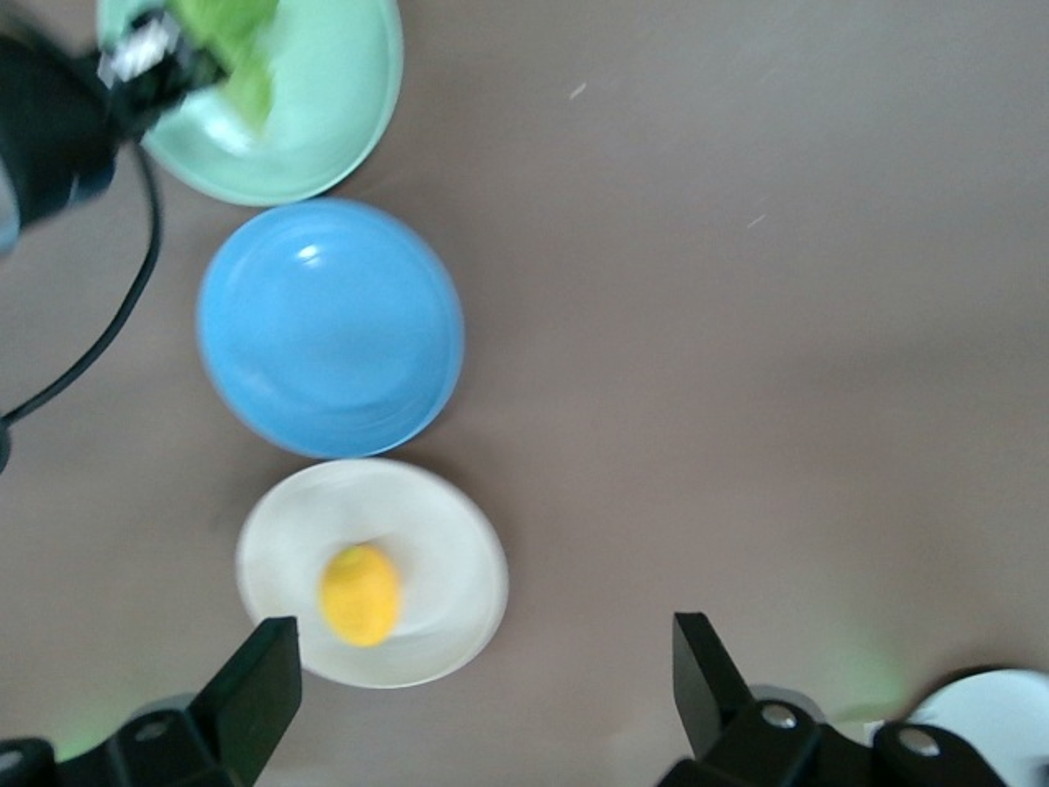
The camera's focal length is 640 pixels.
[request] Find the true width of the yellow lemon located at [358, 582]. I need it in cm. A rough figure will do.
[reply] Roughly 6 cm
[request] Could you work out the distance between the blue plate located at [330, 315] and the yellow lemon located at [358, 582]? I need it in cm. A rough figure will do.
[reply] Roughly 21 cm
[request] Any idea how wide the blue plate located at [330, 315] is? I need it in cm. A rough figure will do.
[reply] Roughly 20 cm
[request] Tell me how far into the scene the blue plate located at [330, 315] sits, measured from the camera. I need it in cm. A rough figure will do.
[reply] Roughly 49 cm
